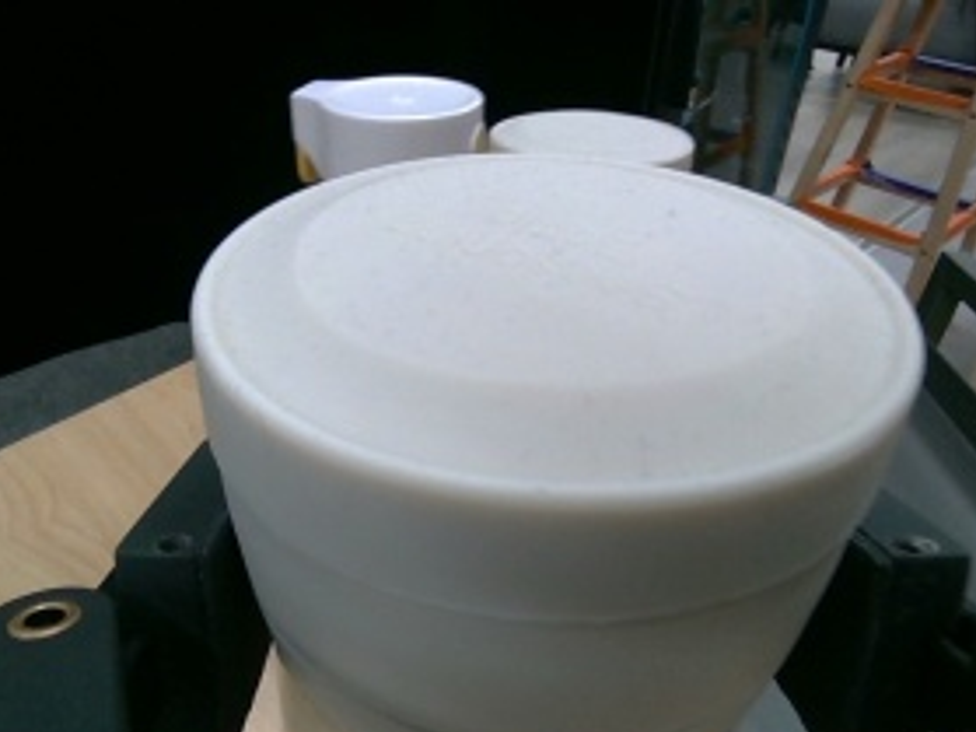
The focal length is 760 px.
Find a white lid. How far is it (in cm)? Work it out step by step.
Pixel: (550, 323)
Edges: (197, 297), (922, 358)
Apparent span = √((922 - 197)² + (358 - 297)²) = 728 px
Physical span ≈ 5.8 cm
Distance = focal length × physical span / apparent span = 760 × 5.8 / 728 = 6.1 cm
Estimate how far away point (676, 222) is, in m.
0.073
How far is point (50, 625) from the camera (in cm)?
6.8
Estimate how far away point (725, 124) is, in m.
2.192
